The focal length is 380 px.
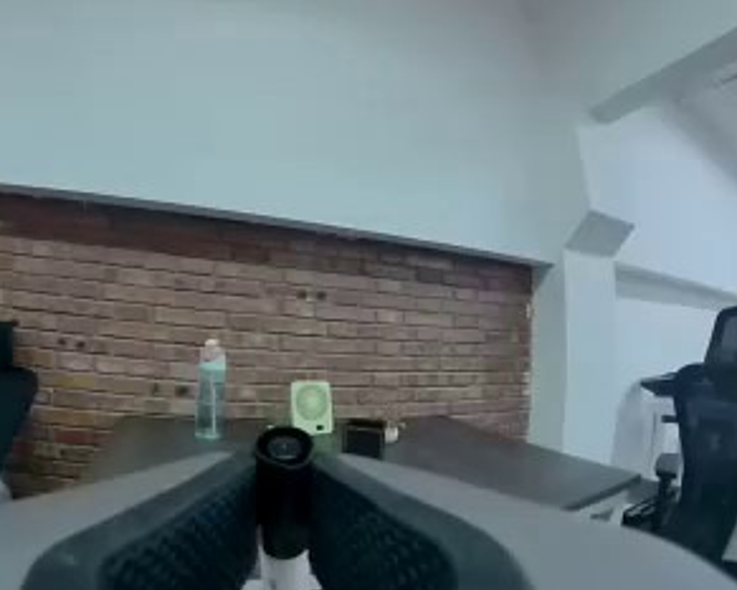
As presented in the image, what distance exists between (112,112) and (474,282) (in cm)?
154.7

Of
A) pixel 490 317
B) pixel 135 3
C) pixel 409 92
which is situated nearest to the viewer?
pixel 135 3

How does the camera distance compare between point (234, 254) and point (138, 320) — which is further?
point (234, 254)

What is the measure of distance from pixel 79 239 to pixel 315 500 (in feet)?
4.278

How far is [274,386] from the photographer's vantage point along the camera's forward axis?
1.270 metres

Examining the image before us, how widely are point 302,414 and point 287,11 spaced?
1.490m

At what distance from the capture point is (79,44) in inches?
35.55

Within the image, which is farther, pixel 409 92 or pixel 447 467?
pixel 409 92

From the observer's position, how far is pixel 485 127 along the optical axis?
5.339 feet

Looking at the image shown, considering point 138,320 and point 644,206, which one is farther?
point 644,206

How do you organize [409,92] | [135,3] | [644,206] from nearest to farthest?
[135,3] → [409,92] → [644,206]

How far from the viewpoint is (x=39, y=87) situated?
84.3cm

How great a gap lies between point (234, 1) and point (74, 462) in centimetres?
175.8

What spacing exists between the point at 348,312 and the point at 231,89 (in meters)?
0.897

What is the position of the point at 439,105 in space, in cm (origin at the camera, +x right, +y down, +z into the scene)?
(32.1, -79.4, 152.8)

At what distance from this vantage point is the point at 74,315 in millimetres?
989

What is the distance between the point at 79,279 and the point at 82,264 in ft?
0.167

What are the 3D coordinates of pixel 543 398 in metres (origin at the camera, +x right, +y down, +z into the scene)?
(0.812, 0.476, 1.728)

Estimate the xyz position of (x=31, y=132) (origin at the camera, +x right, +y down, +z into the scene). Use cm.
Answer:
(-102.1, -50.3, 83.5)

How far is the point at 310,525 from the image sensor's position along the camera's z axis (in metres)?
0.107

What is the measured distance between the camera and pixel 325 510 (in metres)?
0.101

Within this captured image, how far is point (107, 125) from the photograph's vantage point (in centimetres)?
94.8

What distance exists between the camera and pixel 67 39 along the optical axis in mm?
881
